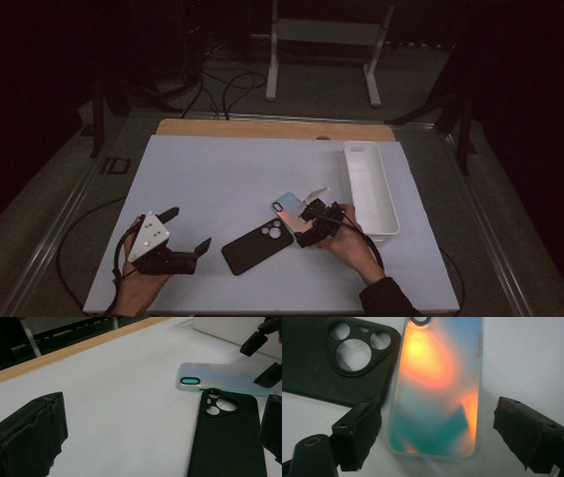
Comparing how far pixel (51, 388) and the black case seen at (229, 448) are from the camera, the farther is pixel (51, 388).
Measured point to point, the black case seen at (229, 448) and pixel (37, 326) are 1749 mm apart.
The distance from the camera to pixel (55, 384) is 364 mm.
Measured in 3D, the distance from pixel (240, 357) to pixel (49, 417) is 395 mm.
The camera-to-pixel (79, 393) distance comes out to 337 mm.
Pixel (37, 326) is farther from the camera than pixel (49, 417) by 1493 mm.
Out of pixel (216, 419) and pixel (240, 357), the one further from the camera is pixel (240, 357).
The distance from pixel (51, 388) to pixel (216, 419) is 282 mm.
